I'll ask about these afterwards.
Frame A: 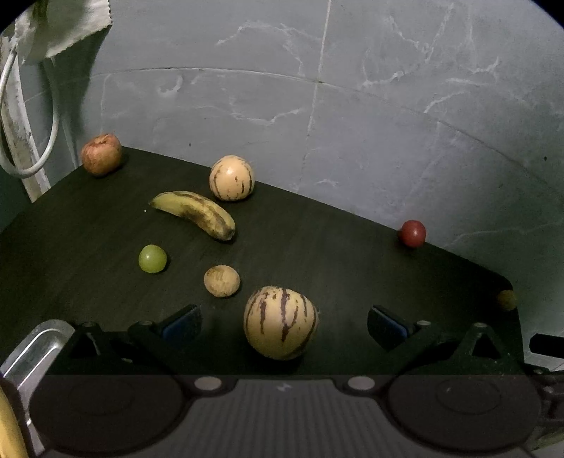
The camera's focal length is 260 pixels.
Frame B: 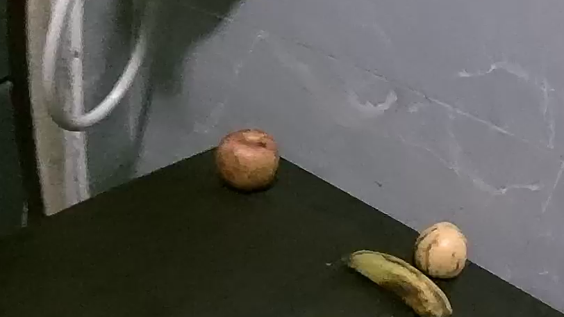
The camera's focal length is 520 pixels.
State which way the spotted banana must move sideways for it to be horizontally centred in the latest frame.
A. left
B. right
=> A
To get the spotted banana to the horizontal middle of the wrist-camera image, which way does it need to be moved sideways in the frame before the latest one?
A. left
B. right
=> B
